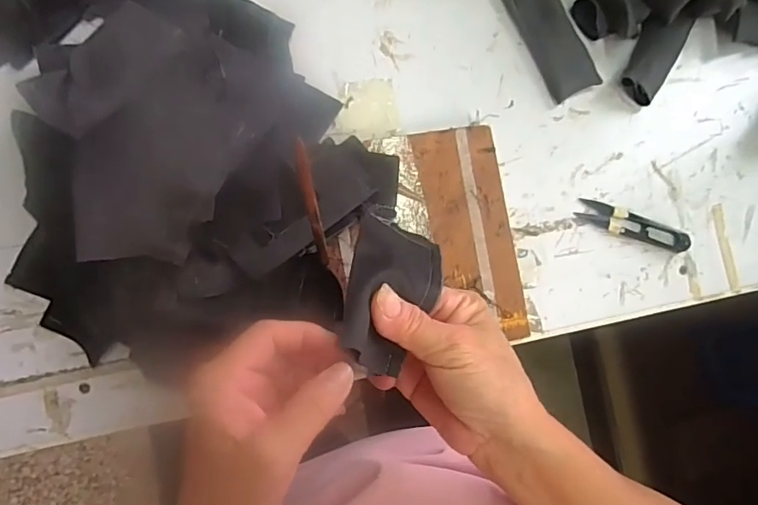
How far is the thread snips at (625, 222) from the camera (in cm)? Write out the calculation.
Edge pixels: (576, 212), (688, 249)
Physical span ≈ 10.2 cm
Apparent span = √((688 - 576)² + (249 - 212)²) = 118 px
Focal length ≈ 530 px
Depth = focal length × physical span / apparent span = 530 × 10.2 / 118 = 45.8 cm
